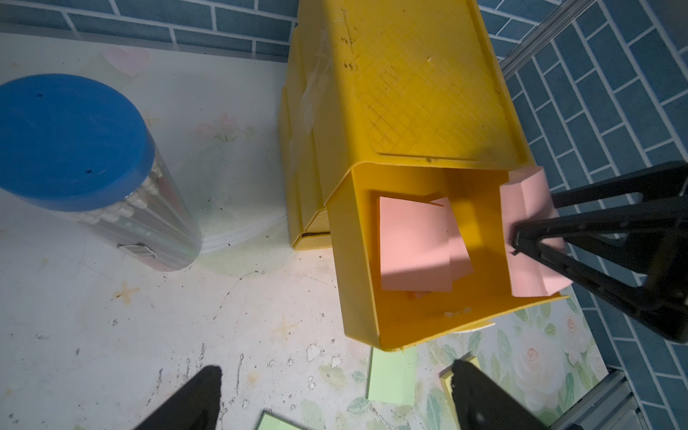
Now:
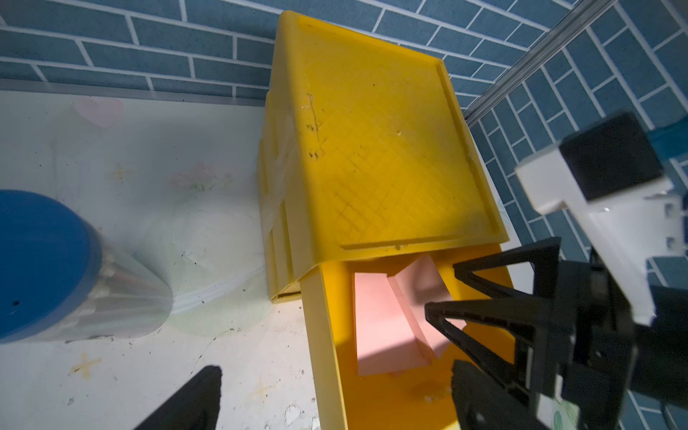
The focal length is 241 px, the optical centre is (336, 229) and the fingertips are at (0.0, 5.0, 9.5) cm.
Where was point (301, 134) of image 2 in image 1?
[336, 46]
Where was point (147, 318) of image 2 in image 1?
[182, 248]
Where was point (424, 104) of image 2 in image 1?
[454, 35]
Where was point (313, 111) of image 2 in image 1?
[347, 26]
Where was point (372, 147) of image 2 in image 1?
[403, 69]
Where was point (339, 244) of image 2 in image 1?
[373, 150]
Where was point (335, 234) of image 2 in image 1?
[369, 141]
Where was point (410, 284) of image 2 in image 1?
[435, 215]
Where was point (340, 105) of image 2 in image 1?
[372, 25]
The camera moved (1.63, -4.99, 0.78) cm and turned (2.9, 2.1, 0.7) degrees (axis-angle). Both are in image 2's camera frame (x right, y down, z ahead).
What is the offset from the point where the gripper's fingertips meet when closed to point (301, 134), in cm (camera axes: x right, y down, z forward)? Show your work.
Same point in image 1: (336, 46)
Lens distortion: small, but non-square pixels can throw off triangulation
Depth ≈ 17.1 cm
Right of the camera ≈ -2.5 cm
Down from the camera ≈ -6.3 cm
Offset = (right, down, depth) − fingertips = (-2.5, -6.3, 17.1) − (0.0, 5.0, 9.5) = (-2.5, -11.3, 7.6) cm
Would closing now pinch that exact spot? no
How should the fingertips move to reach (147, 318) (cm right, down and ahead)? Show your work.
Same point in image 1: (182, 248)
Lens distortion: small, but non-square pixels can throw off triangulation
Depth ≈ 23.5 cm
Right of the camera ≈ -18.4 cm
Down from the camera ≈ 8.0 cm
Offset = (right, down, depth) − fingertips = (-18.4, 8.0, 23.5) − (0.0, 5.0, 9.5) = (-18.4, 3.0, 14.0) cm
Would closing now pinch that exact spot? no
